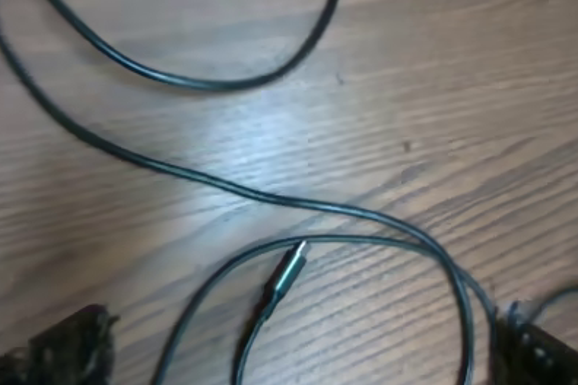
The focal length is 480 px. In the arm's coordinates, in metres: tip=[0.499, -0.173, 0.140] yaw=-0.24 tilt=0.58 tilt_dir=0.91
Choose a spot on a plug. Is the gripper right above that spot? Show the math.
Plug: pixel (286, 269)
Going straight down, the gripper lands at: (230, 253)
Gap right in the image ≈ 0.028 m
Gap up in the image ≈ -0.008 m
Image right, in the arm's axes = (cos(yaw), sin(yaw)) = (cos(-0.24), sin(-0.24)) = (0.971, -0.238)
Image up, in the arm's axes = (-sin(yaw), cos(yaw)) = (0.238, 0.971)
Move = gap right × image right + gap up × image up = 0.028 × (0.971, -0.238) + (-0.008) × (0.238, 0.971) = (0.025, -0.014) m
Goal = tip + move = (0.499, -0.173) + (0.025, -0.014) = (0.524, -0.187) m
Distance to move = √(0.025² + (-0.014)²) = 0.029 m
Lined up (within 0.02 m)? 0.029 ≥ 0.02, so no
